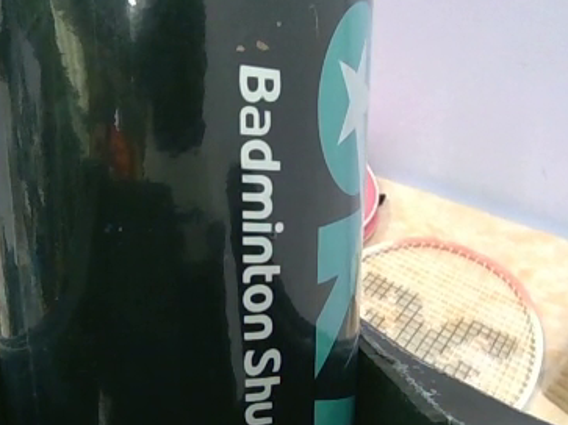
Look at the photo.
Check which of the spot at pixel (410, 377) and the spot at pixel (99, 236) is farther from the camera.
Answer: spot at pixel (410, 377)
please estimate depth for the spot at pixel (467, 424)
In cm, please. Number only.
Answer: 8.3
What distance separates the spot at pixel (133, 8) from the camera? In cm, please. Number only.
Answer: 7.4
So how far away from us is the spot at pixel (69, 3) in this picture? In cm, please. Number only.
Answer: 7.4
